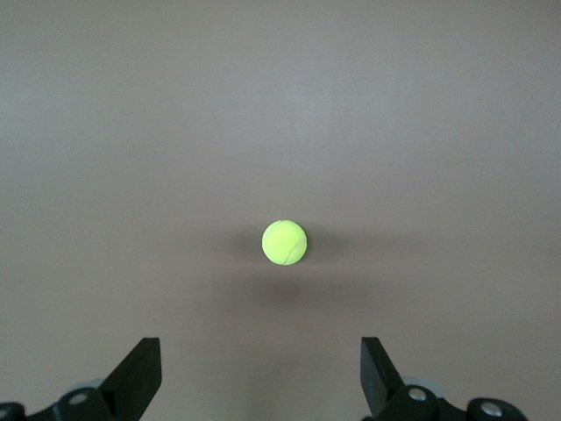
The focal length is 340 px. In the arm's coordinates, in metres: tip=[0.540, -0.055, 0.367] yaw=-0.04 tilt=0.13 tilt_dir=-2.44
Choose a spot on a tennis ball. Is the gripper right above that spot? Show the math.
Tennis ball: at (285, 245)
Spot straight below the gripper: (300, 212)
Offset right in the picture ≈ -0.019 m
Offset up in the picture ≈ -0.038 m
Picture right, in the arm's axes = (cos(yaw), sin(yaw)) = (cos(-0.04), sin(-0.04)) = (0.999, -0.040)
Picture up, in the arm's axes = (-sin(yaw), cos(yaw)) = (0.040, 0.999)
Move = offset right * picture right + offset up * picture up = -0.019 * (0.999, -0.040) + (-0.038) * (0.040, 0.999) = (-0.021, -0.037) m
New position = tip + move = (0.540, -0.055) + (-0.021, -0.037) = (0.519, -0.092) m
Distance to move = sqrt((-0.021)^2 + (-0.037)^2) = 0.043 m
Lined up (within 0.02 m)? 0.043 >= 0.02, so no
